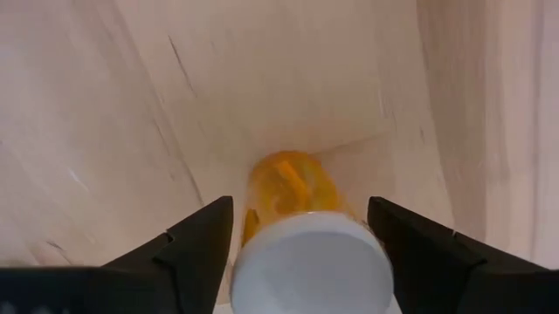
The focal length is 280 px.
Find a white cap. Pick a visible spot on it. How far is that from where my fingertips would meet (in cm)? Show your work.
Where the fingertips would meet: pixel (305, 207), depth ≈ 10.9 cm
White cap: pixel (313, 269), depth ≈ 7.5 cm
Ahead = object depth - fingertip depth = 7.5 - 10.9 = -3.4 cm
Right of the fingertips ≈ -0.1 cm
Down from the fingertips ≈ 1.1 cm
Straight-line distance = sqrt(ahead^2 + right^2 + down^2) = sqrt((-3.4)^2 + (-0.1)^2 + 1.1^2) = 3.6 cm
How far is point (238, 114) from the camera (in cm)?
12.3
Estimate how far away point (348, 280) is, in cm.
7.6
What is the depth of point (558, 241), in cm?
16.2
